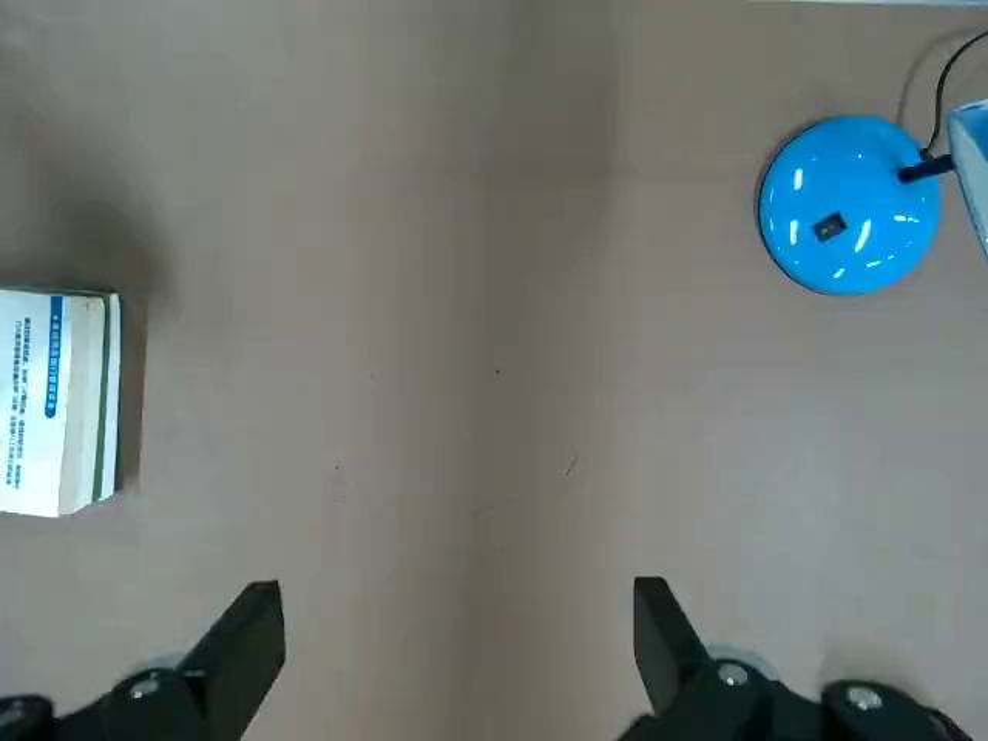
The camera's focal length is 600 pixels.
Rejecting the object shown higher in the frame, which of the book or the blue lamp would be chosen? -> the book
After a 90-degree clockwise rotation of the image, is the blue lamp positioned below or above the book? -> below
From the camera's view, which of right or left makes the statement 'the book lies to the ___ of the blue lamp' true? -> left
